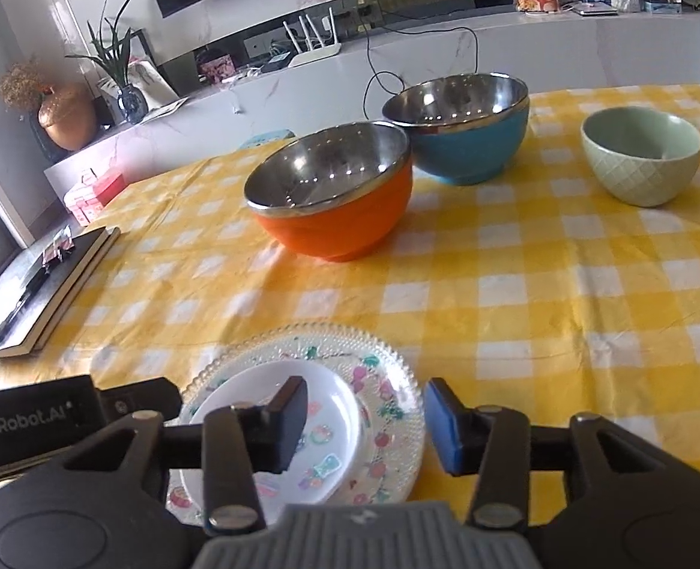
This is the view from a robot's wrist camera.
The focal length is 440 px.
Query: Which of these is closer to the viewer: the spot at column 72, row 2 or the spot at column 661, row 301?
Result: the spot at column 661, row 301
Query: Along the viewing direction, how far away is the spot at column 691, row 271? Roughly is fine.
Result: 9 in
Query: Does the spot at column 108, row 271 sit beyond the 10 in mark from the camera?
Result: yep
